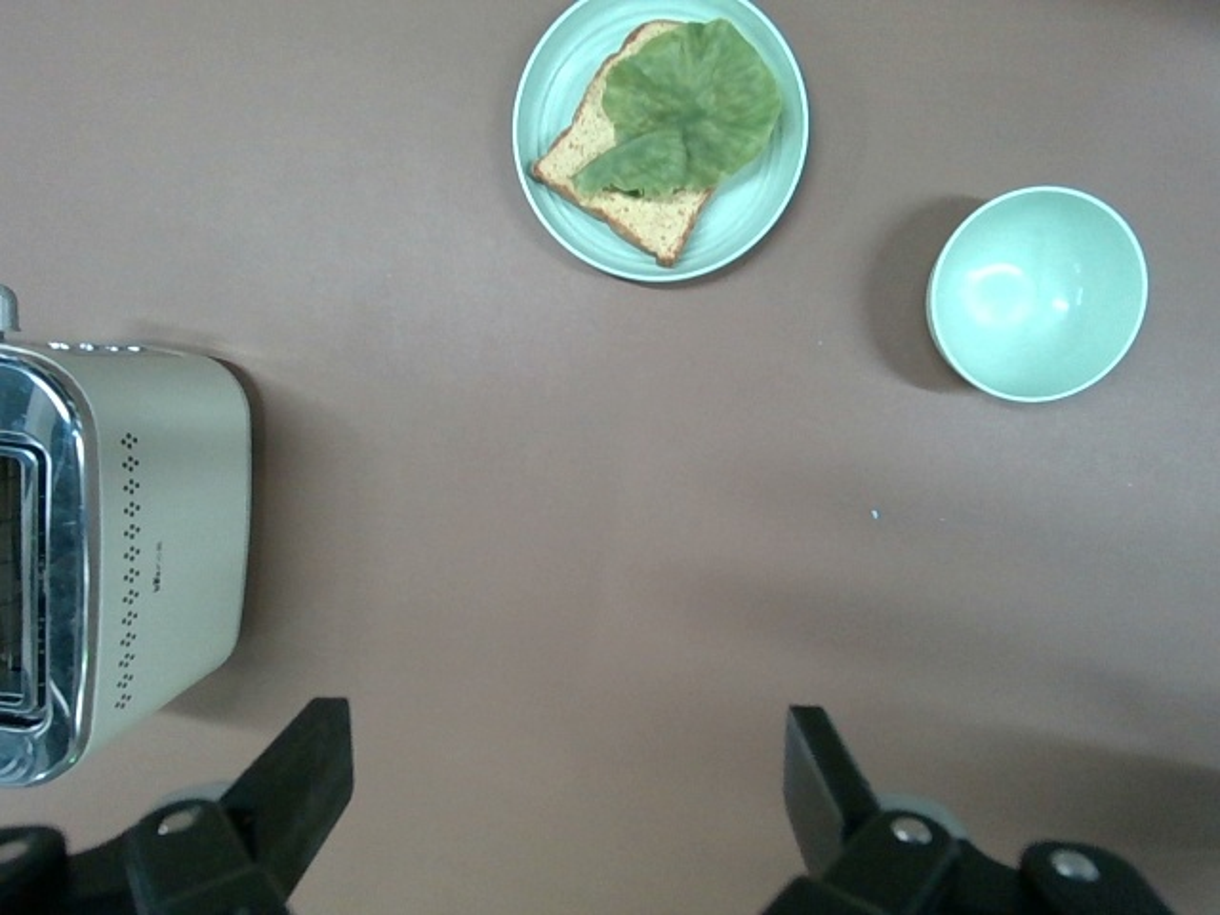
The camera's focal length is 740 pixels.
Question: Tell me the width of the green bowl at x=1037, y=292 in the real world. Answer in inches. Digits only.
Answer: 5.3

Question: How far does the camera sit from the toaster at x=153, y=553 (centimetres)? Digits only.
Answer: 45.0

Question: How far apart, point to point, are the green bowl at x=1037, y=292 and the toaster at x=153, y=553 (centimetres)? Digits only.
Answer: 60.2

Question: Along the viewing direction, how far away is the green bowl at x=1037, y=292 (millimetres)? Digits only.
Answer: 504

